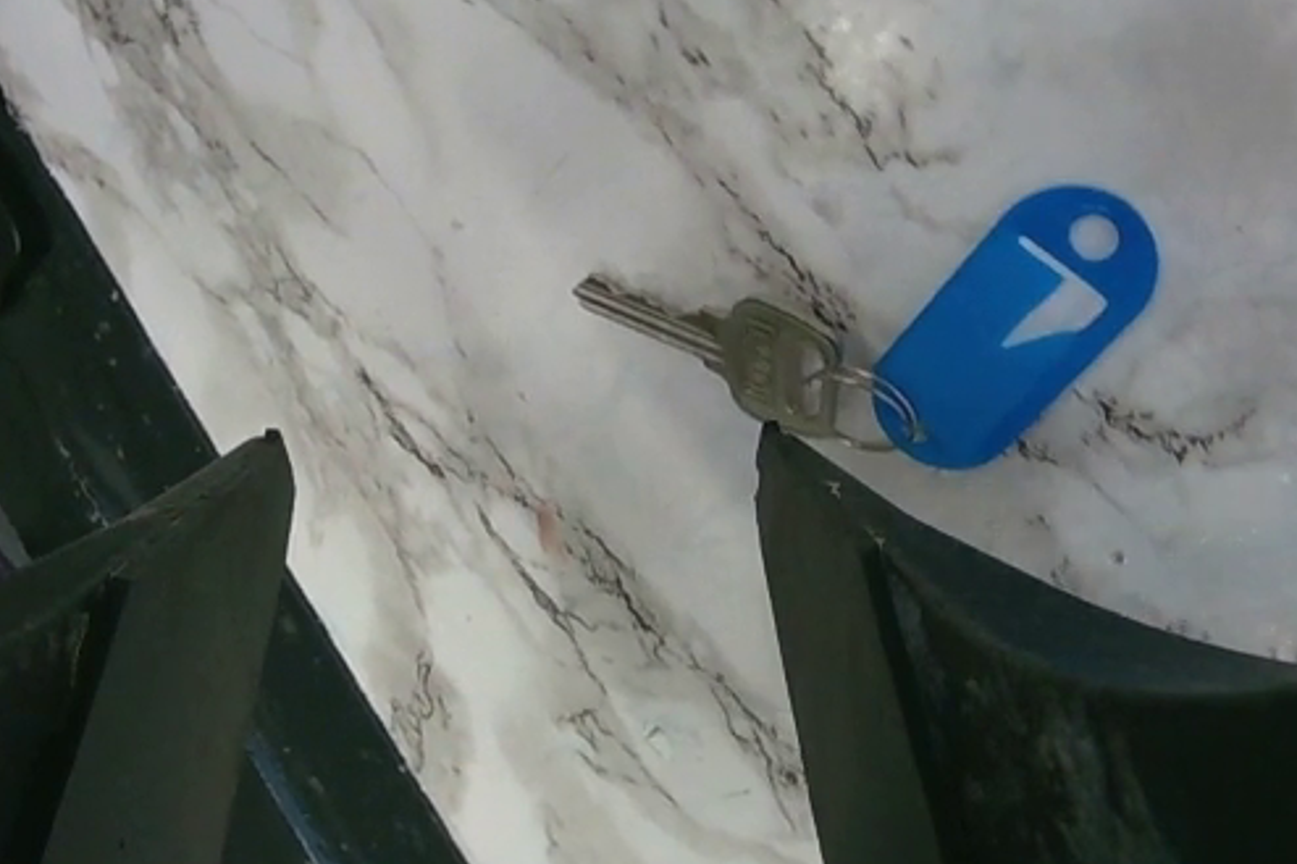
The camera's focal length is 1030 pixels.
If the blue oval tag at pixel (1062, 277) is struck on the side facing away from the small key at pixel (775, 355), which way does it get knocked from the camera's view, left or right? Answer: left
From the camera's view, to catch the blue oval tag at pixel (1062, 277) before it topples sideways into the small key at pixel (775, 355), put the support on its left or right side? Answer: left
